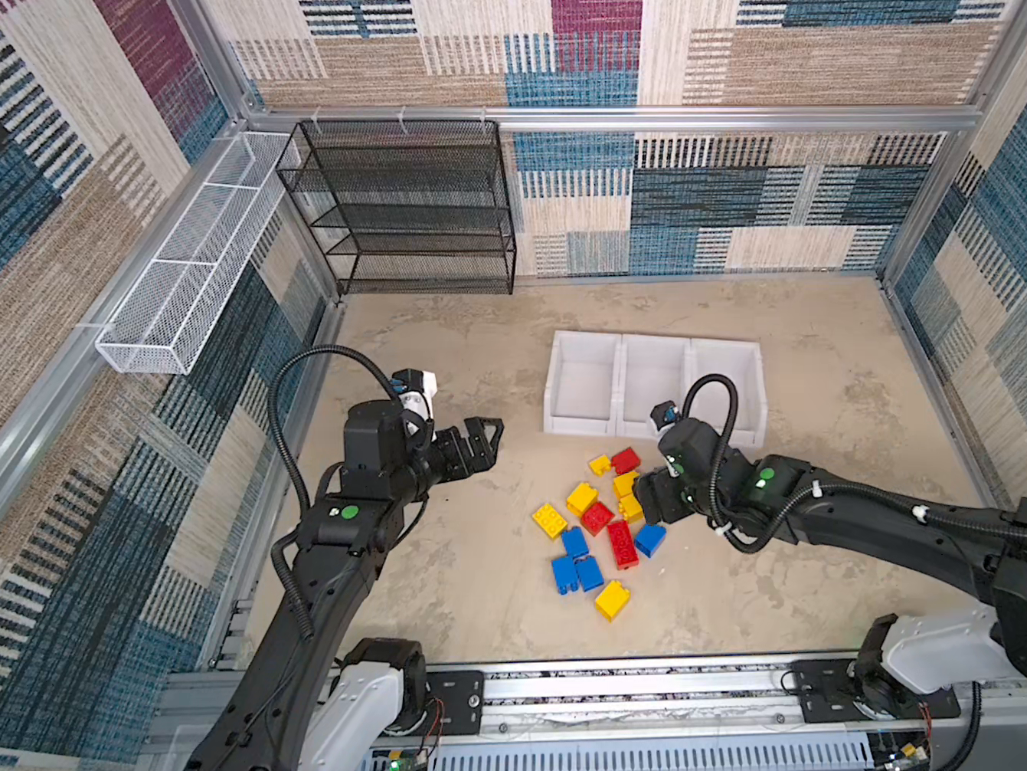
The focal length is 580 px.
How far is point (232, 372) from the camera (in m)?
0.922
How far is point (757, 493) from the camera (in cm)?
59.9
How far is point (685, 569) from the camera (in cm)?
85.9
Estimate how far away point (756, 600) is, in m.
0.832
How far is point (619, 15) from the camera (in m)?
0.850
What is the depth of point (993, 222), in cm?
95.0
